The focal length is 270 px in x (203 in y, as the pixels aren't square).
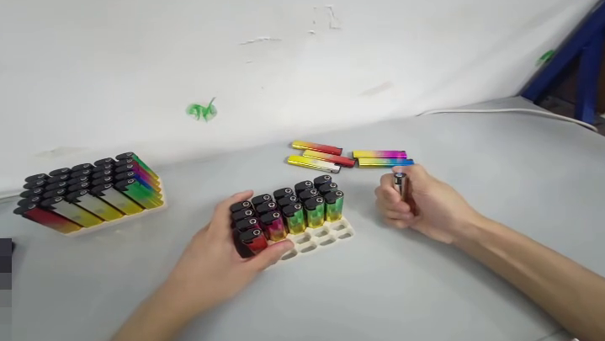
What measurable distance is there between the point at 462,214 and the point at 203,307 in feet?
0.835

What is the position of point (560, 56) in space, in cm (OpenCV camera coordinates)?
(46.2, -27.1, 47.0)

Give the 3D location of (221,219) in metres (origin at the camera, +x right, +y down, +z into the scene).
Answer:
(-0.078, 0.061, 0.260)

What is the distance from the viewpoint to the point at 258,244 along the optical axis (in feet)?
0.836

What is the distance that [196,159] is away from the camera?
0.414 meters

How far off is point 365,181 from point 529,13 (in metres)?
0.403

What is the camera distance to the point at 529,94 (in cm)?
55.7

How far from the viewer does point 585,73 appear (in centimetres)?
45.5

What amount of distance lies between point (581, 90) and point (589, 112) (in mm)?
60

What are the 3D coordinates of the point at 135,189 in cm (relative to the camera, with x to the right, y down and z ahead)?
(-18.7, 2.8, 30.0)

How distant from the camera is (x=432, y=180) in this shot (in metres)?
0.268

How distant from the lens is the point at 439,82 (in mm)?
454

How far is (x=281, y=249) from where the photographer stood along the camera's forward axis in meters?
0.270

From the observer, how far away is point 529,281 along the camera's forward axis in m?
0.247

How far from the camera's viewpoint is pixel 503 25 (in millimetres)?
387
